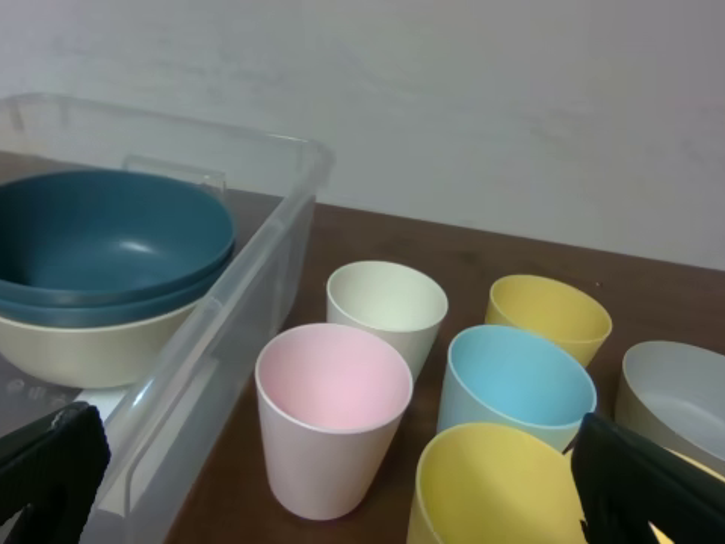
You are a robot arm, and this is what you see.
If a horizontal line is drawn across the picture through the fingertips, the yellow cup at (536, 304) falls above it.
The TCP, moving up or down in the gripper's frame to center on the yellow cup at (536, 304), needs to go 97 millimeters down.
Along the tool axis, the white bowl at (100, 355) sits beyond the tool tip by 159 millimeters.
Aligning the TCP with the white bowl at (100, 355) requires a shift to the left.
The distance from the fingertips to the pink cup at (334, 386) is 192 millimeters.
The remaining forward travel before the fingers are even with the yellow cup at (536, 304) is 239 millimeters.
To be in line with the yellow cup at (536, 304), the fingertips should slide 146 millimeters right.
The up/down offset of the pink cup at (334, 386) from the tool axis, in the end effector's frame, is 108 millimeters down.
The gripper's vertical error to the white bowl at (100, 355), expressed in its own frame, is 88 millimeters down.
